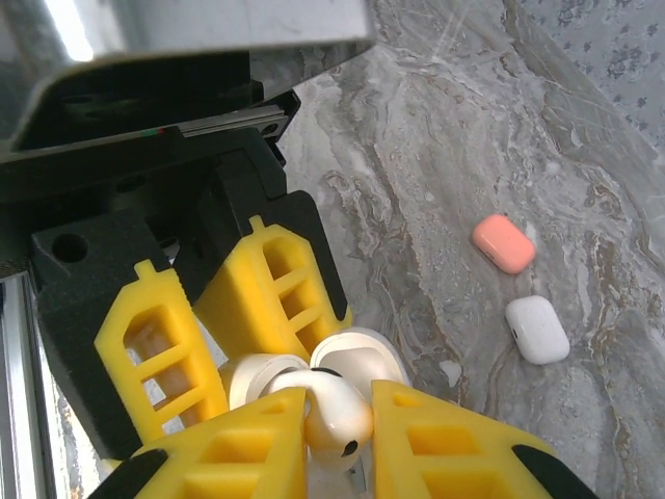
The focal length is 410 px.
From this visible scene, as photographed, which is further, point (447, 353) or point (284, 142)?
point (284, 142)

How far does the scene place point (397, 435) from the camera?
0.067 metres

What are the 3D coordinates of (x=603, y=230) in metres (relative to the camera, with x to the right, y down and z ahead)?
(0.297, -0.022, 0.444)

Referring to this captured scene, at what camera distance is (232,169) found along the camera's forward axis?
3.98 inches

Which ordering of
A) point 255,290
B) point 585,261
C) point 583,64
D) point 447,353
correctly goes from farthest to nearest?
point 583,64 → point 585,261 → point 447,353 → point 255,290

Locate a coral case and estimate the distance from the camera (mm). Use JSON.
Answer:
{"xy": [503, 243], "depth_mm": 390}

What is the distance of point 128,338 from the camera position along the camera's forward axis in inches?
3.34

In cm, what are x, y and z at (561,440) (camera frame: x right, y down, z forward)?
(18.7, 15.6, 32.9)

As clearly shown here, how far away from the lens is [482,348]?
0.357 m

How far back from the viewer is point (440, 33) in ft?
1.872

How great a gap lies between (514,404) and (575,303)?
12.8cm

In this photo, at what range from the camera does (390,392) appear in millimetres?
84

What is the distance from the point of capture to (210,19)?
3.7 centimetres

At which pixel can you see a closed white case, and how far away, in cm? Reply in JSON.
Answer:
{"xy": [537, 329], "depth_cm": 35.1}

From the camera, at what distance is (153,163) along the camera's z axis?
0.090 metres

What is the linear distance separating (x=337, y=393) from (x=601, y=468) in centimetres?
35.2

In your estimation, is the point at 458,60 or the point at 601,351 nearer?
the point at 601,351

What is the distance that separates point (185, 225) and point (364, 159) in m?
0.342

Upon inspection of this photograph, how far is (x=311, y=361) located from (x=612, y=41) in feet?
2.226
